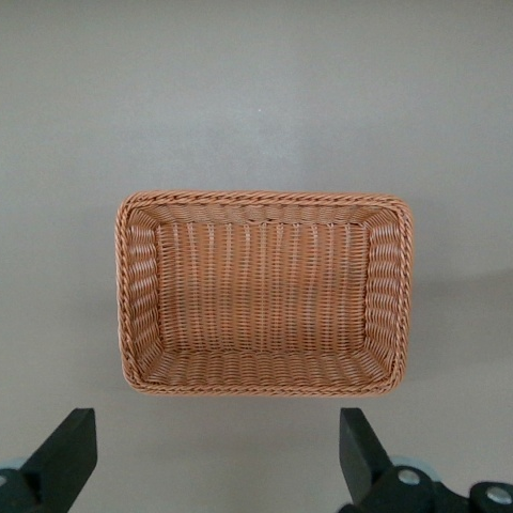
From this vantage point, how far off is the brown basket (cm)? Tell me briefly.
Roughly 54.4 centimeters from the viewpoint.
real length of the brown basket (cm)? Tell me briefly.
Somewhere around 34.4 centimeters.
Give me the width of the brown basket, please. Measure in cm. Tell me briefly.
About 23.8 centimeters.
